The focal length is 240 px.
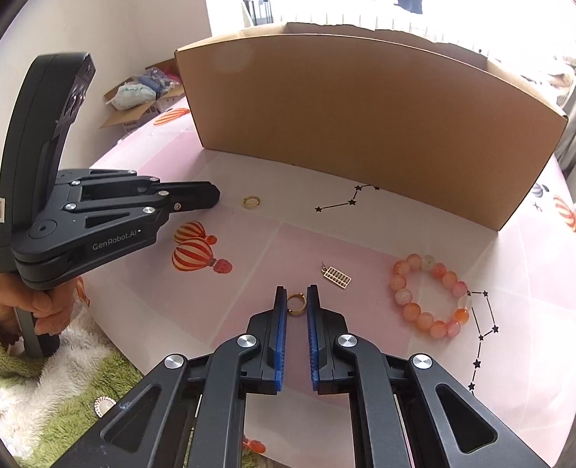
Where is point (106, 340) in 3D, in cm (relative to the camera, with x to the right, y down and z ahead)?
(-12.7, 7.3, 11.8)

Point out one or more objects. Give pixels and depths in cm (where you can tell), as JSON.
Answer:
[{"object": "small gold charm", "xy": [336, 277], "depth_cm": 13.5}, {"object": "cardboard box", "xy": [371, 116], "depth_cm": 12.6}, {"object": "pink table", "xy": [527, 292]}, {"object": "orange bead bracelet", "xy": [430, 296]}, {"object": "small gold ring", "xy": [295, 304]}]

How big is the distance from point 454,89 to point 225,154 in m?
0.200

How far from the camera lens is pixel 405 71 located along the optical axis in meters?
0.092

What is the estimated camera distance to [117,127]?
2.962 ft

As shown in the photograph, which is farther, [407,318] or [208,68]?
[208,68]

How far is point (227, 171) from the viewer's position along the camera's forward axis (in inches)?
7.97

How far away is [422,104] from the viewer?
103 mm

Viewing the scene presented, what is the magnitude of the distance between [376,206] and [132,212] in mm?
156

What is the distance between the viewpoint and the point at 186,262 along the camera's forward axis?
0.150 metres

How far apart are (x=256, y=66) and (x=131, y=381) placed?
217 millimetres

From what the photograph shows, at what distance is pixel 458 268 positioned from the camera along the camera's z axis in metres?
0.127

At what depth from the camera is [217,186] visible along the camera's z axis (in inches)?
7.57

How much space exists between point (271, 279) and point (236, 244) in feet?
0.115

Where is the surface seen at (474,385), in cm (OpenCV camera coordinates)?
(10.2, 8.5, 8.2)

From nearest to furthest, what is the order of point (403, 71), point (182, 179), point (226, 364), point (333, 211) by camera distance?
point (226, 364) → point (403, 71) → point (333, 211) → point (182, 179)

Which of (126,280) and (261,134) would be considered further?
(261,134)

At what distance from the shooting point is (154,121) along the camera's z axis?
31.8 centimetres
